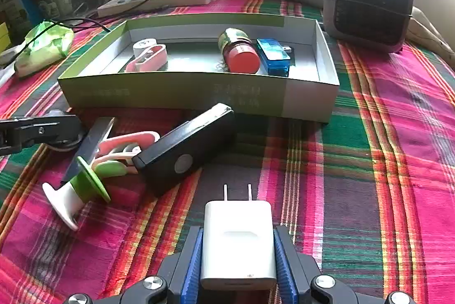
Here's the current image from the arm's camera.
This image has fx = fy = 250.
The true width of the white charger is 3 cm.
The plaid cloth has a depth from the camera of 14 cm.
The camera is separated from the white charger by 11 cm.
